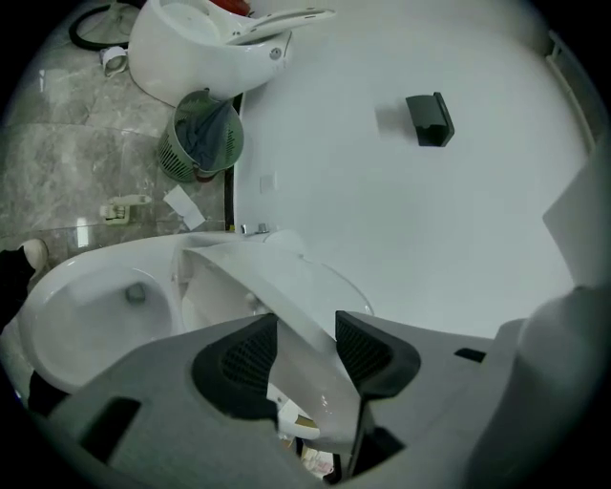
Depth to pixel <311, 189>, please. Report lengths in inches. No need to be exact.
roughly 23 inches
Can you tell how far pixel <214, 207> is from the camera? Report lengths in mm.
roughly 777 millimetres
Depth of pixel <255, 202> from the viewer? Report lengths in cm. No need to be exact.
roughly 73 centimetres
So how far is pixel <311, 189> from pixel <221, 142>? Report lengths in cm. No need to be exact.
roughly 56 centimetres
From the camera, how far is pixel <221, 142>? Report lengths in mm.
roughly 605 millimetres
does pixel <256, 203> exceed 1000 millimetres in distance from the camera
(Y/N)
N
